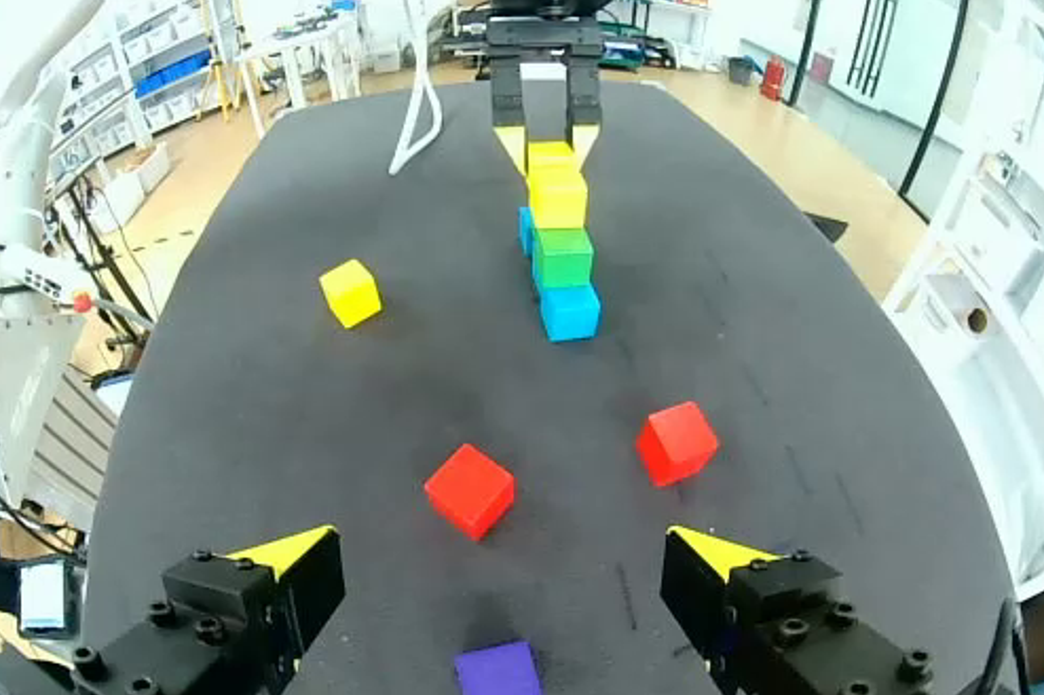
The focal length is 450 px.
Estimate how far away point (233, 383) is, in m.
0.27
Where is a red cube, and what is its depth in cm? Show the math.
Position in the image: (470, 489)
Edges: (446, 517), (498, 464)
Size in the image = √((498 - 446)² + (517 - 464)²) = 74 px
True size ≈ 3.4 cm
Distance from the camera = focal length × true size / size in the image = 450 × 3.4 / 74 = 20.7 cm
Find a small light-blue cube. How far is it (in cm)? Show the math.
Position in the image: (573, 309)
Edges: (541, 315), (600, 312)
Size in the image = √((600 - 541)² + (315 - 312)²) = 59 px
True size ≈ 3.7 cm
Distance from the camera = focal length × true size / size in the image = 450 × 3.7 / 59 = 28.2 cm
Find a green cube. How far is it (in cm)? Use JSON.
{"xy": [563, 254], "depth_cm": 25.6}
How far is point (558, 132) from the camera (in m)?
0.50
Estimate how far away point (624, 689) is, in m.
0.17
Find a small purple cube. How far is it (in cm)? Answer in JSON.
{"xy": [497, 677], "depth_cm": 14.7}
